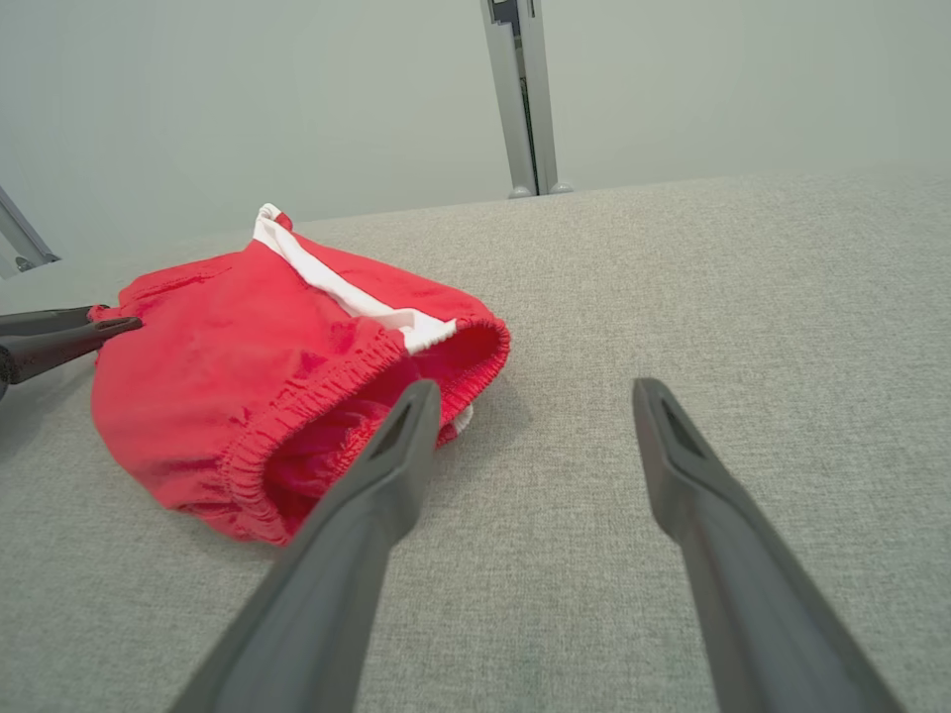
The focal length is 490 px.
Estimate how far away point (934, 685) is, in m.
0.14
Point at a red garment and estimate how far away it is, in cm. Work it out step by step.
Position in the image: (247, 389)
Edges: (123, 467), (421, 278)
Span in the image = sqrt((421 - 123)^2 + (467 - 278)^2) = 353 px
Physical span: about 14.8 cm
Distance from the camera = focal length * physical span / span in the image = 490 * 14.8 / 353 = 20.5 cm
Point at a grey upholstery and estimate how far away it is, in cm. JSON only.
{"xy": [886, 320], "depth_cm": 24.4}
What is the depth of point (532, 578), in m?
0.18
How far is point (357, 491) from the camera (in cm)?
7.8
